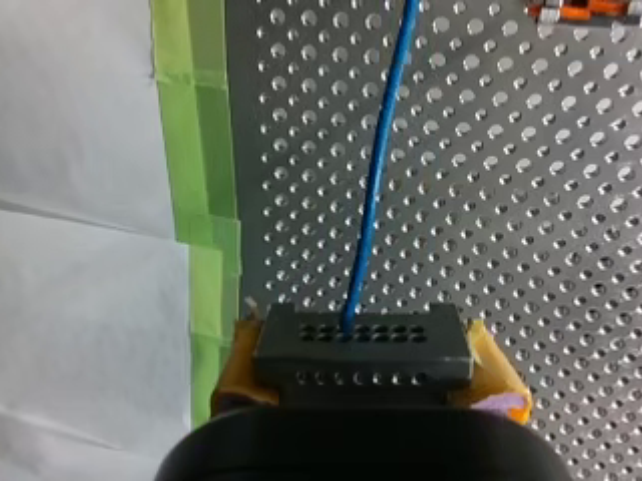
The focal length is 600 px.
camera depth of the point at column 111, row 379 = 21.6 inches
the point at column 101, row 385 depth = 22.0 inches
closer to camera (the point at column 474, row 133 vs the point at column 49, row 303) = the point at column 474, row 133
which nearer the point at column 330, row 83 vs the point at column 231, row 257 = the point at column 330, row 83
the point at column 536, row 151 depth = 14.5 inches
